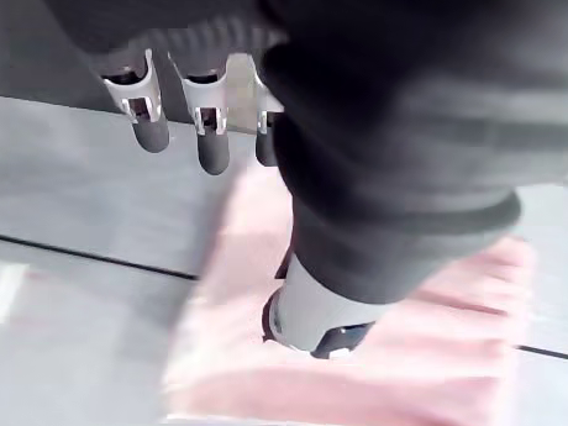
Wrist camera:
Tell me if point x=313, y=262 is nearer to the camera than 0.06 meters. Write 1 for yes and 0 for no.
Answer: 0
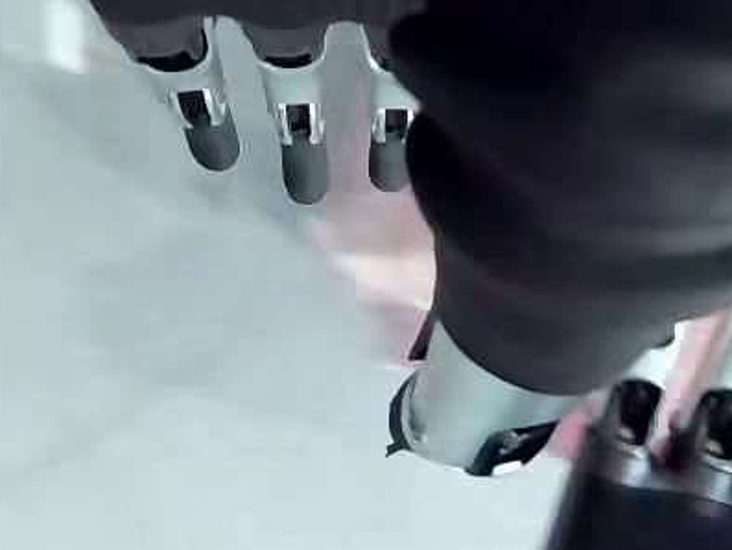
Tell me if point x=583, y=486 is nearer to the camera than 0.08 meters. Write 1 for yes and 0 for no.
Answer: 0
